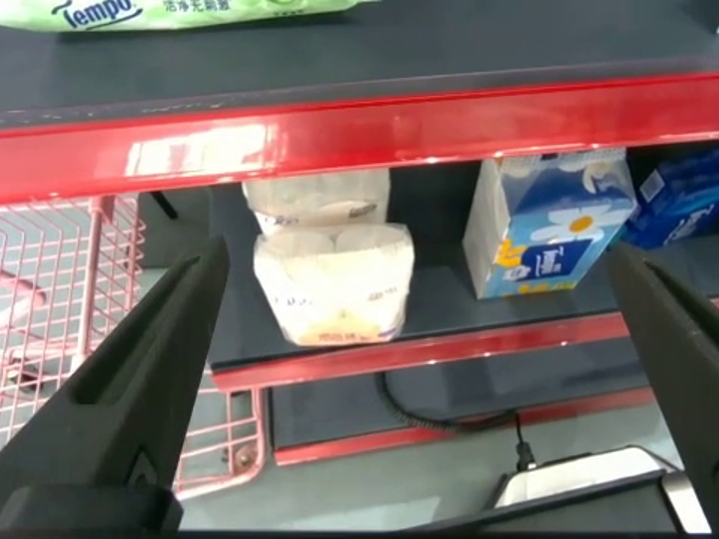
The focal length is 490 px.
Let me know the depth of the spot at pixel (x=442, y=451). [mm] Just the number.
1047
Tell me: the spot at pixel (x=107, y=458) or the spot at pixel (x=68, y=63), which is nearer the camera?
spot at pixel (x=107, y=458)
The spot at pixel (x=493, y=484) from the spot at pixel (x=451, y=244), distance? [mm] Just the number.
625
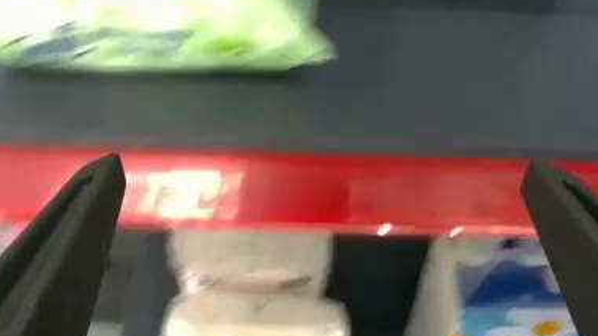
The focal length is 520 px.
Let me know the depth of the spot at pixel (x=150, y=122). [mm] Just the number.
255
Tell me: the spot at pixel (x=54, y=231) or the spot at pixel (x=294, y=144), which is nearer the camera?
spot at pixel (x=54, y=231)
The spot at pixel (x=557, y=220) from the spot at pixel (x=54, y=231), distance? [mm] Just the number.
104
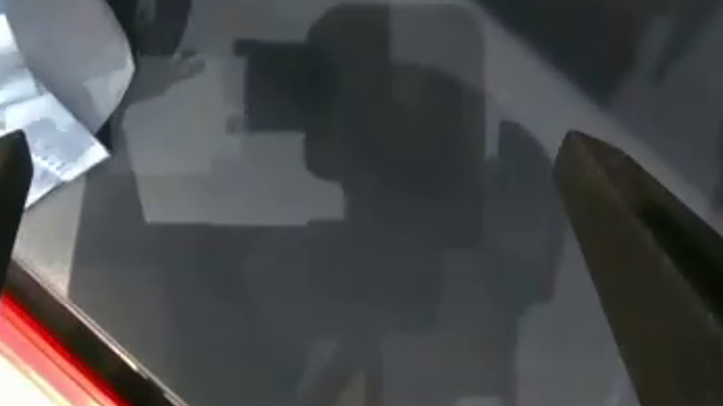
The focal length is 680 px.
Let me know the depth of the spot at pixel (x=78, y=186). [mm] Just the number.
165
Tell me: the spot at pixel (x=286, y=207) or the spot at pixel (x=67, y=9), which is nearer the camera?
spot at pixel (x=67, y=9)
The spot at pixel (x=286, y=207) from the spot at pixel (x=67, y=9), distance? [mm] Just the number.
74
